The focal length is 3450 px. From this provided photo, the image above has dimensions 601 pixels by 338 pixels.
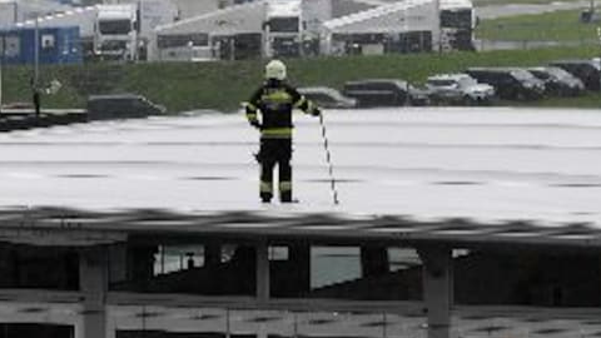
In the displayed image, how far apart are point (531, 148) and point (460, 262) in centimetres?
1337

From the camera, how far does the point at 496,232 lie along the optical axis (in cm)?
3072

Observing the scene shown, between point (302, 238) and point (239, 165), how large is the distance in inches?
353

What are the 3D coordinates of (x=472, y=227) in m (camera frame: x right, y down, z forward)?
(1.54, 0.52, 30.77)

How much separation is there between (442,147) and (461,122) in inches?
269

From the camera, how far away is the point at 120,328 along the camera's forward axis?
33116 millimetres

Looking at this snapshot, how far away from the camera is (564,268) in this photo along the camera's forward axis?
103 ft

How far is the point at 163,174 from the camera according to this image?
130ft

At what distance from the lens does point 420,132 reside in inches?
1912

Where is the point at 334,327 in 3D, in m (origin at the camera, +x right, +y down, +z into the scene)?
(0.32, 1.47, 32.16)

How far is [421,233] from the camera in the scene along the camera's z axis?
30.8 meters

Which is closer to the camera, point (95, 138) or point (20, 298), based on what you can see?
point (20, 298)

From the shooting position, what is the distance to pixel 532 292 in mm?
31435

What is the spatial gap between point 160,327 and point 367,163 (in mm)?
8928

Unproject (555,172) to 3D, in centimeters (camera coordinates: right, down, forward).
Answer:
(293, 4, 3964)

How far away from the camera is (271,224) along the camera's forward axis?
31779 millimetres

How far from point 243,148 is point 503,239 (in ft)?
45.9

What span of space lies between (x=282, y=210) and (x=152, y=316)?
5.31 ft

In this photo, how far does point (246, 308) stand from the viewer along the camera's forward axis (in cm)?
3250

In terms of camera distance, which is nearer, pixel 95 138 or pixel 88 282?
pixel 88 282

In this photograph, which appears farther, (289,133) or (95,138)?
(95,138)
